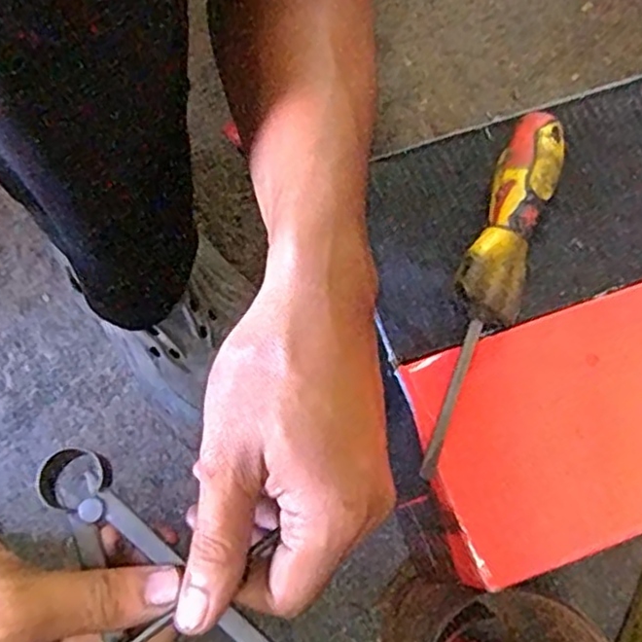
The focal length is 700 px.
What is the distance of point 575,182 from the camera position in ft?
1.306

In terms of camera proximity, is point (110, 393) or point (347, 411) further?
point (110, 393)

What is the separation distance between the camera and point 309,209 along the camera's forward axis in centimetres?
27.0

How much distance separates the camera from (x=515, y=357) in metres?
0.368

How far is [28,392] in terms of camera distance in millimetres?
562

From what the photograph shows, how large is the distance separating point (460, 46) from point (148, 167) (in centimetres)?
37.7

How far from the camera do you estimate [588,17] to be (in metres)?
0.675

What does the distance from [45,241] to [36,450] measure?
0.175 m

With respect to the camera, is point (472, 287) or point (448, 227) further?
point (448, 227)

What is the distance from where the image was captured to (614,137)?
0.406 m

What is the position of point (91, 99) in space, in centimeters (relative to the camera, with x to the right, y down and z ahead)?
(-13.7, -13.2, 41.8)

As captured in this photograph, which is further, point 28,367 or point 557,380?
point 28,367

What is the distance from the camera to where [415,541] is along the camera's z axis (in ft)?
1.720

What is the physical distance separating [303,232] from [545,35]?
525 millimetres

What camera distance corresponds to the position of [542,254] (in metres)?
0.386

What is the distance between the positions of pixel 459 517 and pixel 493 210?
0.519 feet

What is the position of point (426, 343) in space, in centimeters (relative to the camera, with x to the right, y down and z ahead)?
(5.5, 1.2, 36.6)

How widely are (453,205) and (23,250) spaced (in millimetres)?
383

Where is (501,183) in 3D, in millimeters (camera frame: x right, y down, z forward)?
(95, -73, 370)

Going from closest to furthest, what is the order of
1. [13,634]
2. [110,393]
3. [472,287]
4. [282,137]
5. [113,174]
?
1. [13,634]
2. [282,137]
3. [472,287]
4. [113,174]
5. [110,393]

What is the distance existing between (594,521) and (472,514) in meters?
0.062

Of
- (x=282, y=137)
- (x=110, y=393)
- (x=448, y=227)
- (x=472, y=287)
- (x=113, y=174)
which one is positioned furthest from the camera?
(x=110, y=393)

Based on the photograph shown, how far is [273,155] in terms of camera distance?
0.982 feet
